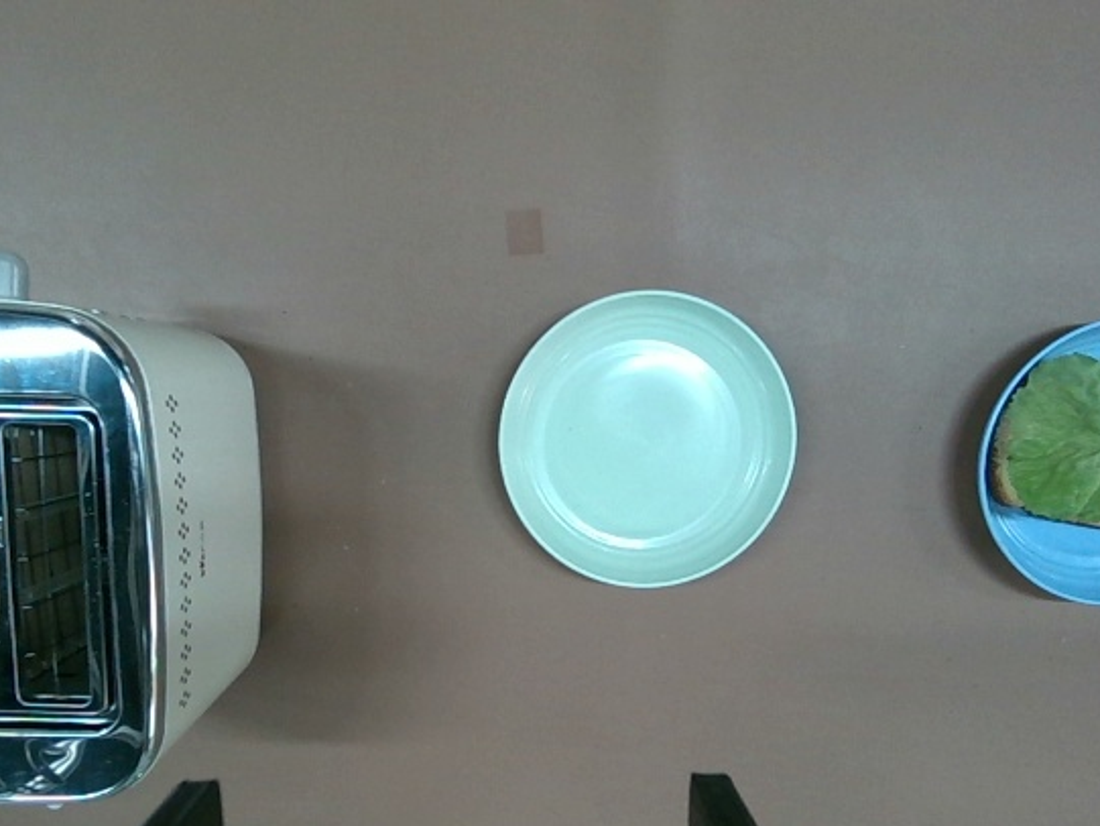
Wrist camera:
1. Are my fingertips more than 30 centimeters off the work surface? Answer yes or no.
Yes
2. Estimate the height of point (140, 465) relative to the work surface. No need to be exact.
18 centimeters
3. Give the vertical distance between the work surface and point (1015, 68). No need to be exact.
0 centimeters
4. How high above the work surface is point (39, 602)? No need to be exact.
16 centimeters
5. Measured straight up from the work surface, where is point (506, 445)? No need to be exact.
2 centimeters
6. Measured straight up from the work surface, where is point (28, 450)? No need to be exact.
16 centimeters
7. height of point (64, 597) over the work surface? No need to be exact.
14 centimeters
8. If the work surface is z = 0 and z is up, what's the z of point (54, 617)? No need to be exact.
15 centimeters
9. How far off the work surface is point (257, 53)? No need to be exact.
0 centimeters
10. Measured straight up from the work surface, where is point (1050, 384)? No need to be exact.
3 centimeters
